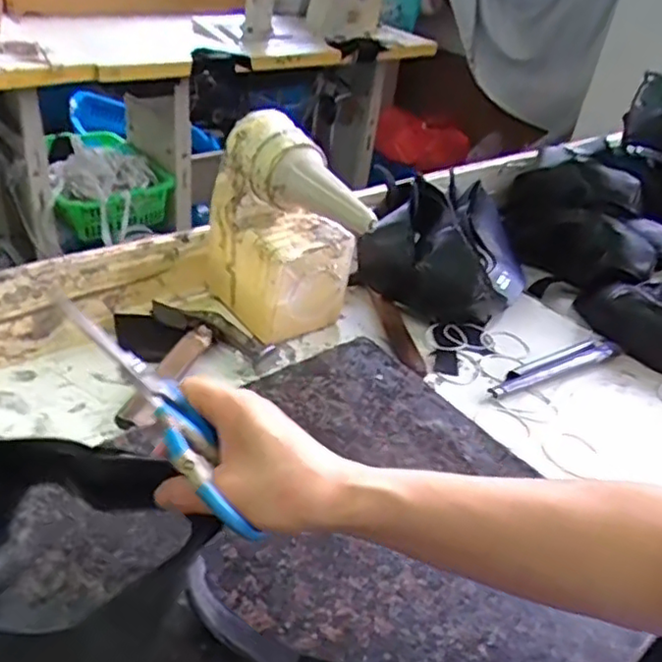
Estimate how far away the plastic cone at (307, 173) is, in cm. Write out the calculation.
Edge pixels: (239, 119), (359, 235)
Real size: about 15.1 cm
Size in the image = sqrt((359 - 239)^2 + (235 - 119)^2) = 167 px
Focal length: about 640 px
Depth = focal length * real size / size in the image = 640 * 15.1 / 167 = 57.9 cm
